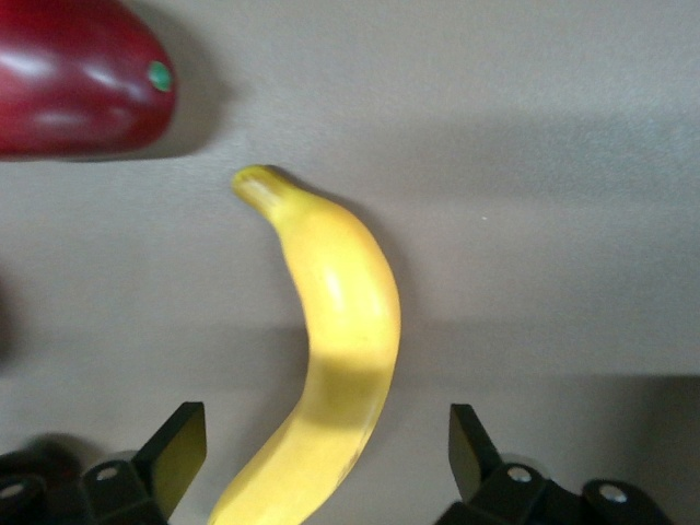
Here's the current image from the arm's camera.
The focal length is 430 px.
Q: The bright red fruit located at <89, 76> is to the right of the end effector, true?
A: No
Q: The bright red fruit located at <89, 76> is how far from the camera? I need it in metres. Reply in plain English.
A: Its depth is about 0.135 m.
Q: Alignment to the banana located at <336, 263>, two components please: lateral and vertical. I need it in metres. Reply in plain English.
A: Move the gripper 0.004 m right and 0.064 m up.
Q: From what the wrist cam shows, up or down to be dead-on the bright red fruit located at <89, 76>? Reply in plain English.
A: That's a move up.
